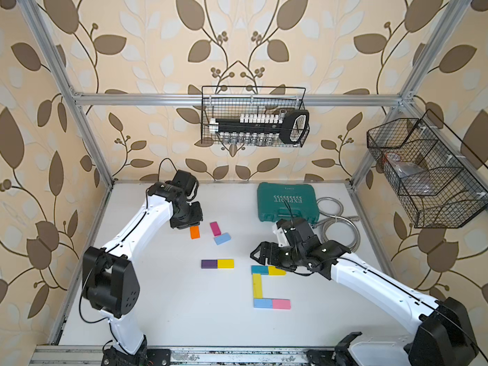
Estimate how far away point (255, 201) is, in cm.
114.2
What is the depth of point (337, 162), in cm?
118.1
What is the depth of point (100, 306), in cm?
51.6
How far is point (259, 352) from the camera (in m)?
0.773
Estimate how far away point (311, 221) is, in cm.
104.8
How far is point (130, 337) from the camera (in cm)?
60.0
